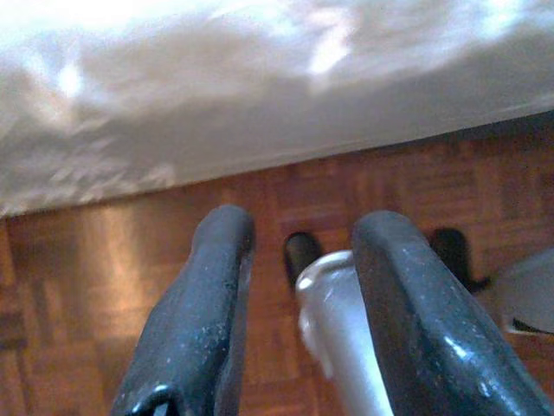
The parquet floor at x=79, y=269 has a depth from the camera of 644 millimetres.
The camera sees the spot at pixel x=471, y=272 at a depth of 643 millimetres.
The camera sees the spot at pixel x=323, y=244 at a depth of 648 millimetres.
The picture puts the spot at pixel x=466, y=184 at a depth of 640 millimetres.
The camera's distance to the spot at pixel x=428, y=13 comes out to 213 millimetres.
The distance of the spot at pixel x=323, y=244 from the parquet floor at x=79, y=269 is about 456 millimetres.
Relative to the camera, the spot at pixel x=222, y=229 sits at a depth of 83 millimetres.
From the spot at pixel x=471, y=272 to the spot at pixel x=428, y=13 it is 563 millimetres.
